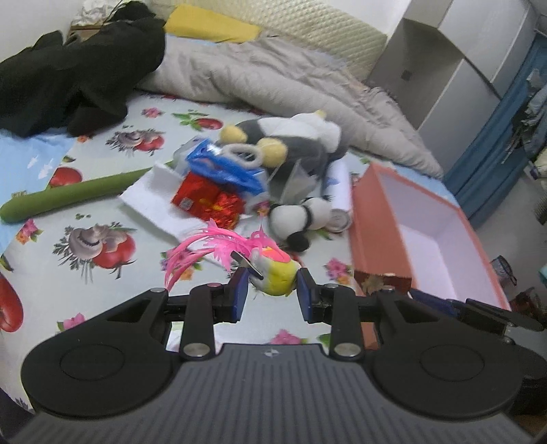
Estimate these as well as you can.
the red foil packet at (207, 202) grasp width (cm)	5.7
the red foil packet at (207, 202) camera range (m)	0.369
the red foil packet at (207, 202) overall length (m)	0.099
